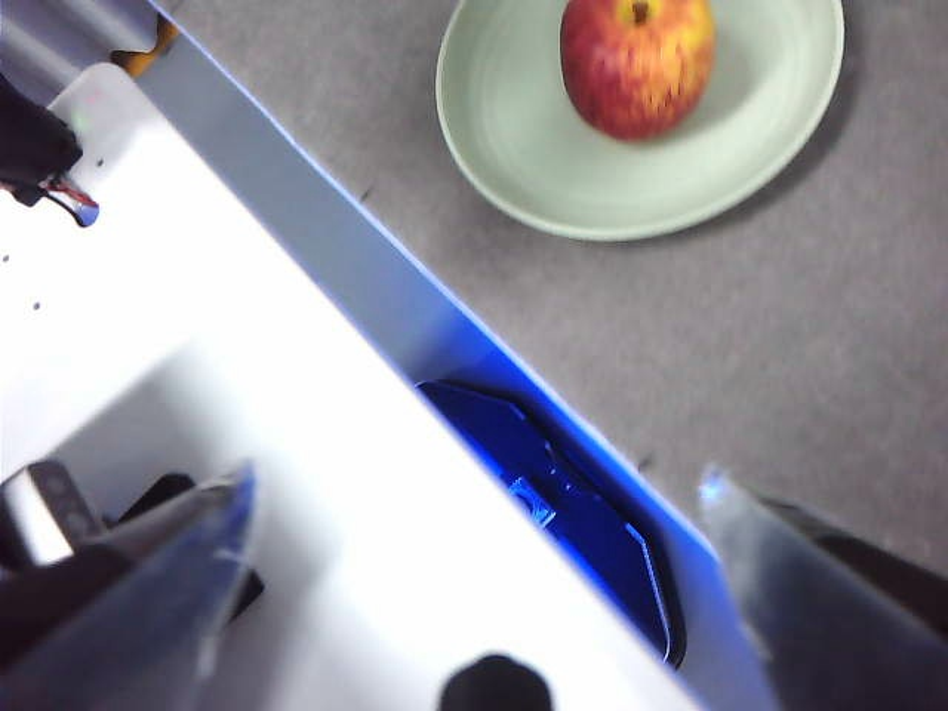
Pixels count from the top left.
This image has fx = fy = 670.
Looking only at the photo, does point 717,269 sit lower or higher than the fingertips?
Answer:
higher
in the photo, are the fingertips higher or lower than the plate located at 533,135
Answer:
lower
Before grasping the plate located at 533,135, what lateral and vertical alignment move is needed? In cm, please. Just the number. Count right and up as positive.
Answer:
(2.7, 5.1)
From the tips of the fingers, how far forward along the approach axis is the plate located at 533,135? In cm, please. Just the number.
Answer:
26.9
